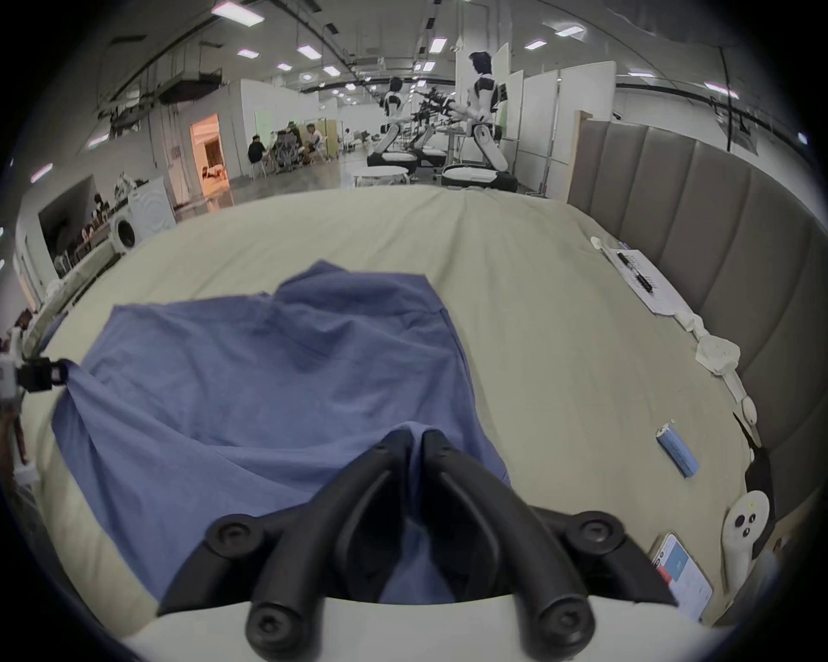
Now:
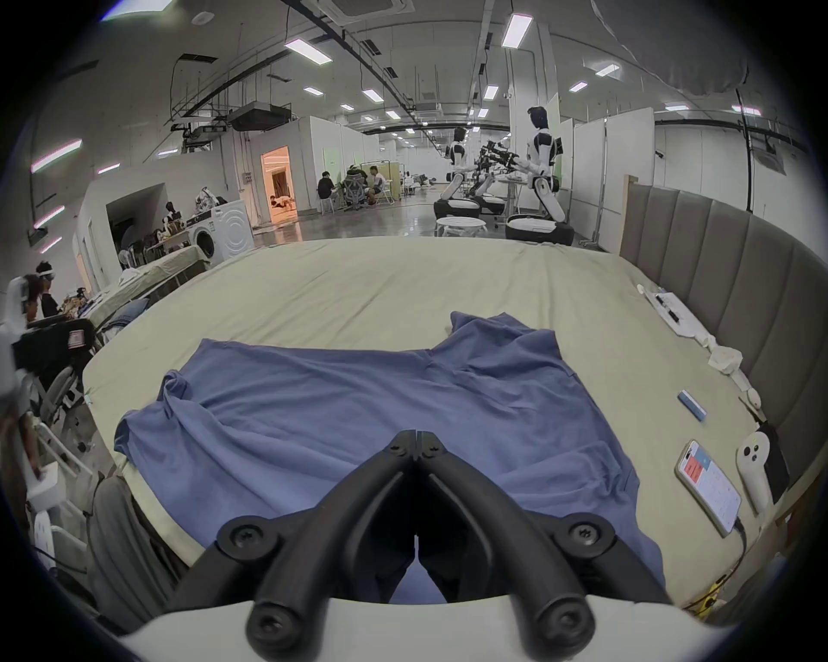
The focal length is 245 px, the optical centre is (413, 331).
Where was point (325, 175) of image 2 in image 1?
[255, 138]
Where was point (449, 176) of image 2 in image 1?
[384, 128]
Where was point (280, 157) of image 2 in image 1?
[210, 126]
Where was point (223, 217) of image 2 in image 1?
[141, 201]
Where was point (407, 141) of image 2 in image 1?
[349, 98]
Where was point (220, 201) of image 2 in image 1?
[138, 183]
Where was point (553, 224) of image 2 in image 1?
[493, 173]
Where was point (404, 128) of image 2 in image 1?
[344, 84]
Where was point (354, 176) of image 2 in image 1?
[286, 136]
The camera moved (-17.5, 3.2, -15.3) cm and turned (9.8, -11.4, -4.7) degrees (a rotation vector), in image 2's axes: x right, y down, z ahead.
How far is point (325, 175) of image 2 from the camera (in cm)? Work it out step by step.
Same point in image 1: (255, 138)
Lens distortion: too large to triangulate
Depth by eye ≈ 554.9 cm
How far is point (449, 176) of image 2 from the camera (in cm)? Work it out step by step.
Same point in image 1: (384, 128)
Lens distortion: too large to triangulate
Depth by eye ≈ 338.5 cm
